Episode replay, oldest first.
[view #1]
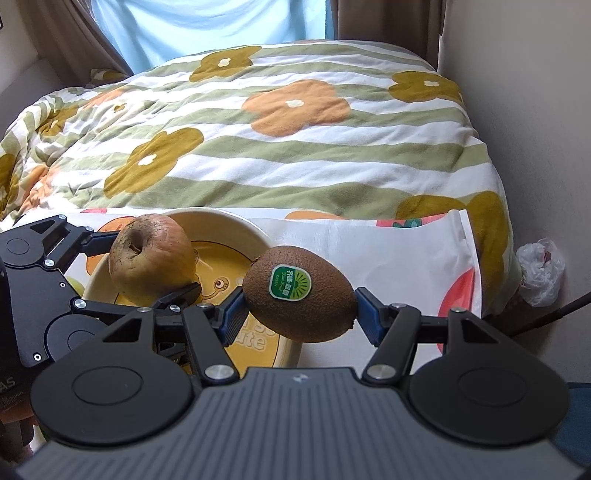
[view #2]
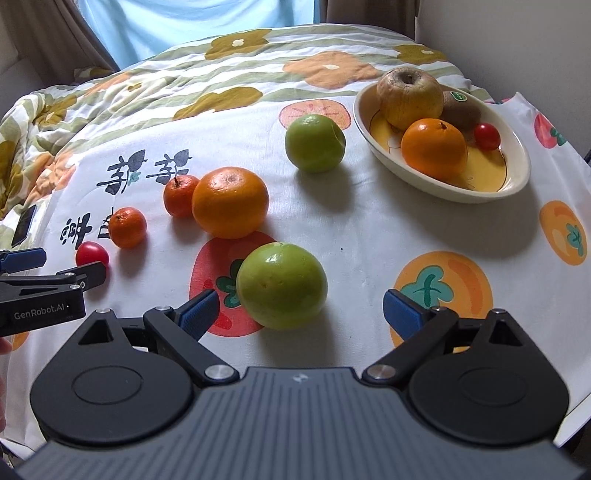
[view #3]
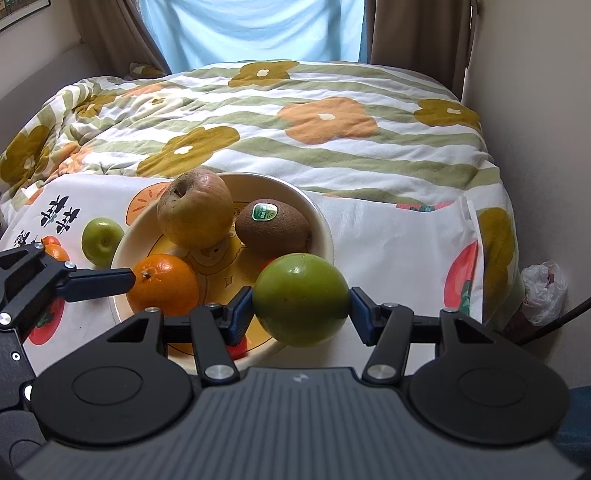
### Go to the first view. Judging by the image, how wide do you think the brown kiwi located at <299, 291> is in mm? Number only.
57

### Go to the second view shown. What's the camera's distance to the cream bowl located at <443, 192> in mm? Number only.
197

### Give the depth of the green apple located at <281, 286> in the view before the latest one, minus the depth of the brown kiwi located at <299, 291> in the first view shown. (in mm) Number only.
23

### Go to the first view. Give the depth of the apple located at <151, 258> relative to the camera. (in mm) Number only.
172

